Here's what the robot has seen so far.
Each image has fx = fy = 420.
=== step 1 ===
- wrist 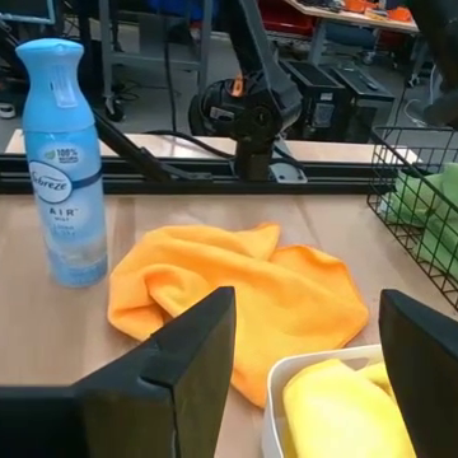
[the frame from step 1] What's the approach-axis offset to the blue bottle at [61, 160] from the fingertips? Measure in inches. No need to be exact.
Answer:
9 inches
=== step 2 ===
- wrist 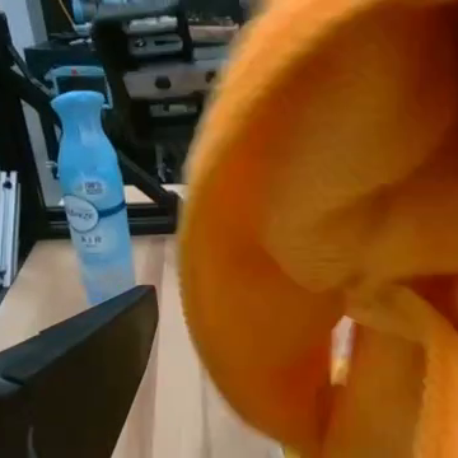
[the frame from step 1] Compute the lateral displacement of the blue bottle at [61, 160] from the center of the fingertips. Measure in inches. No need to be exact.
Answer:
7 inches to the left
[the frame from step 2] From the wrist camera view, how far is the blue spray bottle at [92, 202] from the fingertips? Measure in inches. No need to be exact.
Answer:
14 inches
